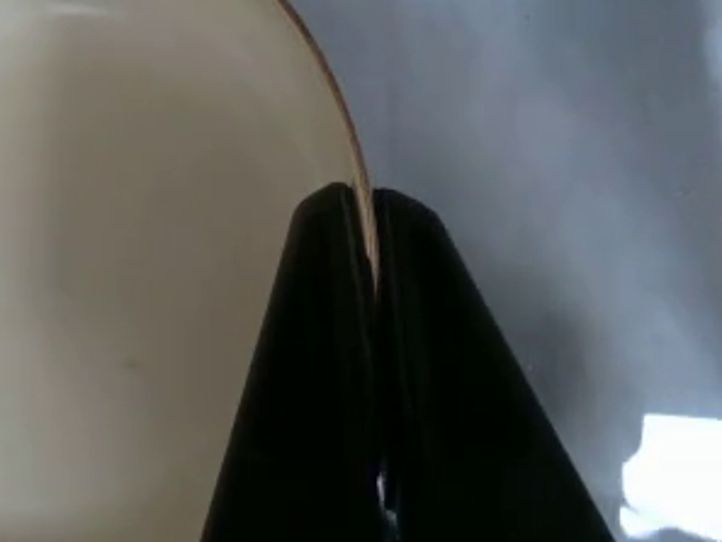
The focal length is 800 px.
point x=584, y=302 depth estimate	27 in
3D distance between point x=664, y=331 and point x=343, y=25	15 in
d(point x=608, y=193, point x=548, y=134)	3 in
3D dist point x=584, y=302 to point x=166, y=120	23 in
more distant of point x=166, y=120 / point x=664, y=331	Point x=664, y=331
